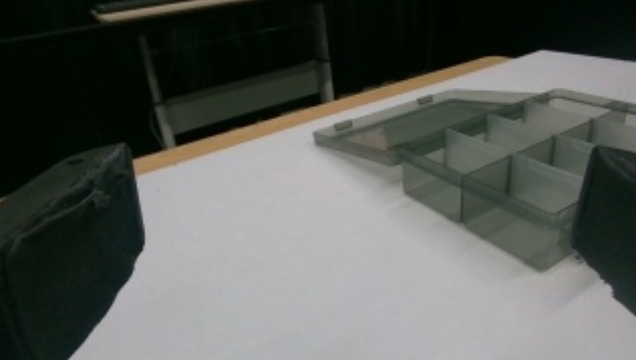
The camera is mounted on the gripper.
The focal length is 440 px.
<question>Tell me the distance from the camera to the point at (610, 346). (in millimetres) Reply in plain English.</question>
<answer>Close to 203 mm.</answer>
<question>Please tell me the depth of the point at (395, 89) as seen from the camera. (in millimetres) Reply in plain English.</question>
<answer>Roughly 667 mm from the viewpoint.</answer>
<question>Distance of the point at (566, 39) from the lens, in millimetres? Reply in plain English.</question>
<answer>The point at (566, 39) sits about 1055 mm away.</answer>
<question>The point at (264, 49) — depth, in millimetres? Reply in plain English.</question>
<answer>Its depth is about 2096 mm.</answer>
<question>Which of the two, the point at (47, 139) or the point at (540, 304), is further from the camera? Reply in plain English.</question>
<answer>That would be the point at (47, 139).</answer>
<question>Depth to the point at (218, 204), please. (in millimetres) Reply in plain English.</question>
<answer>That's 370 mm.</answer>
